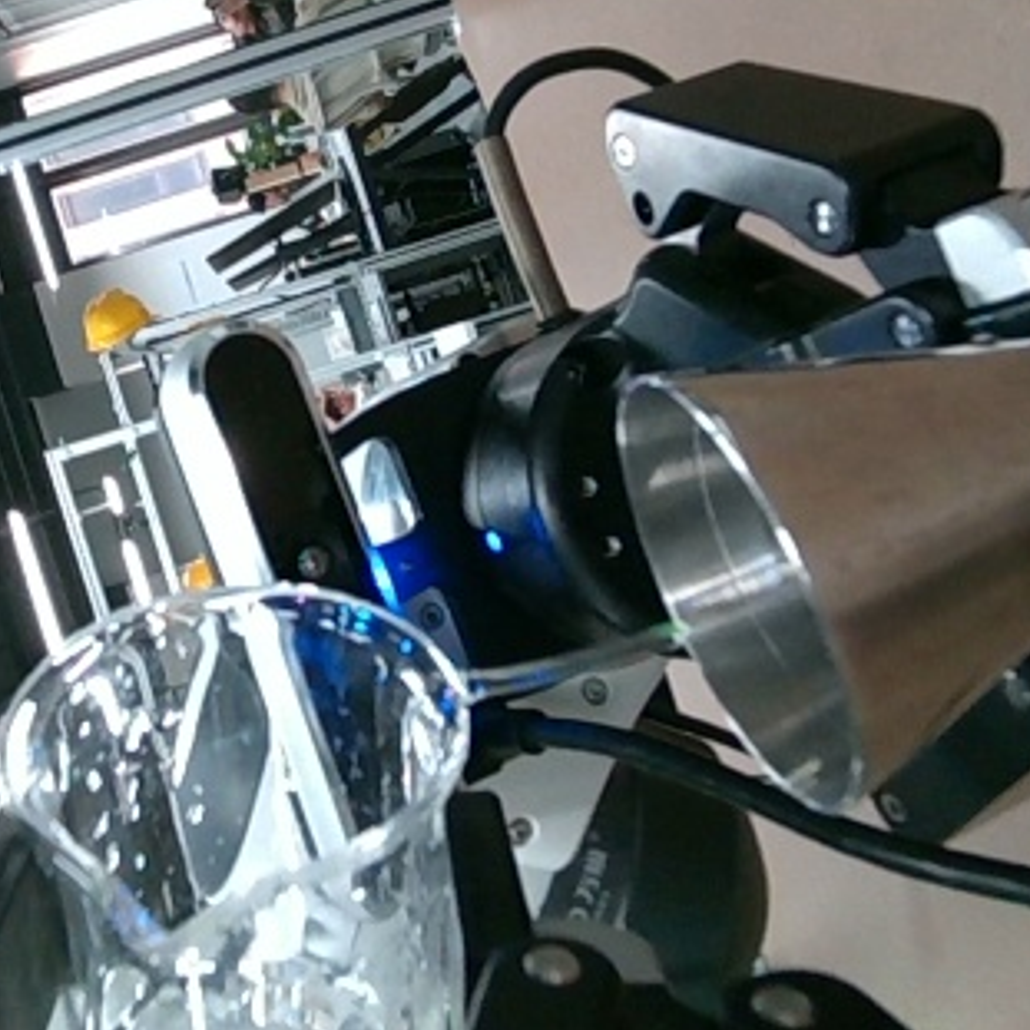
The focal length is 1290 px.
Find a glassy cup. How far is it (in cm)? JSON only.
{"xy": [233, 763], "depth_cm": 15.9}
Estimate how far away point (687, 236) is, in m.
0.222
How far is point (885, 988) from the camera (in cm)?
97.0
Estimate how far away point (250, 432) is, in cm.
25.1
